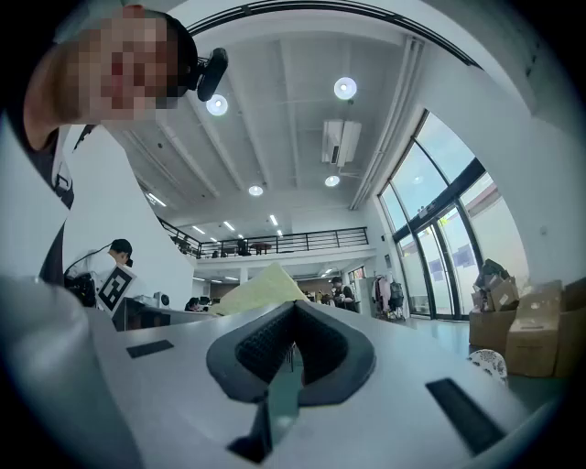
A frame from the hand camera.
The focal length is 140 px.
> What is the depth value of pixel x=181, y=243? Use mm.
4758
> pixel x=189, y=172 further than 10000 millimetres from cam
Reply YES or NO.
NO.
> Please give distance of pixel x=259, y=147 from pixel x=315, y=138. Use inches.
78.1
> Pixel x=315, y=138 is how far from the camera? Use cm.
418.1
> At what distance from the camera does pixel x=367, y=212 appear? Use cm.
533.0
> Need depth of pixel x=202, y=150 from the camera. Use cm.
414.2
